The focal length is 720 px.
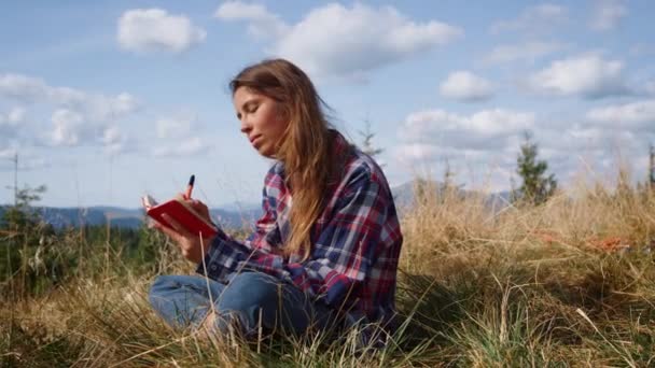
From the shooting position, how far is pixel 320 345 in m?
2.48

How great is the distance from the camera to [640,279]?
3.40 meters

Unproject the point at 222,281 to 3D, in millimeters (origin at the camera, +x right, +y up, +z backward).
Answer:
(-368, -341, -2520)

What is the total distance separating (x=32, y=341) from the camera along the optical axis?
8.44 feet

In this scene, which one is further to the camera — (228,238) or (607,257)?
(607,257)

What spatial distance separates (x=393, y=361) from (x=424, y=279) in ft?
3.83

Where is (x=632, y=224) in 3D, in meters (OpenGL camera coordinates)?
(1.87, -0.25, -4.40)

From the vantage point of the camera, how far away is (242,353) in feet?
7.36

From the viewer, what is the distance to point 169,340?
2.44m

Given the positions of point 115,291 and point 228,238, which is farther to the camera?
point 115,291

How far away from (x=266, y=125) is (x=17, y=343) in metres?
1.18

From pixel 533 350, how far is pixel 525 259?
5.93 feet

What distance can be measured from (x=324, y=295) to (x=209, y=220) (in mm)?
514

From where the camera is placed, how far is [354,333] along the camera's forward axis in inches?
91.4

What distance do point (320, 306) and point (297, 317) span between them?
0.11 meters

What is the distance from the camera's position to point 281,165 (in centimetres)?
278

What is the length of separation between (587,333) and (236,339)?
1411mm

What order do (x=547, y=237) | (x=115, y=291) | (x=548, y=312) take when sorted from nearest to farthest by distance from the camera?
(x=548, y=312) < (x=115, y=291) < (x=547, y=237)

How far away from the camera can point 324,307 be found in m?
2.46

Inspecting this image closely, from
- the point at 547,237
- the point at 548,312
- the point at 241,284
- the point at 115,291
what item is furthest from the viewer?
the point at 547,237

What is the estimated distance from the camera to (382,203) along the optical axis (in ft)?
8.43

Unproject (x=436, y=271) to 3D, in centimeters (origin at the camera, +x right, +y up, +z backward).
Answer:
(59, -47, -387)

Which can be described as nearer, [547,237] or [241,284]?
[241,284]
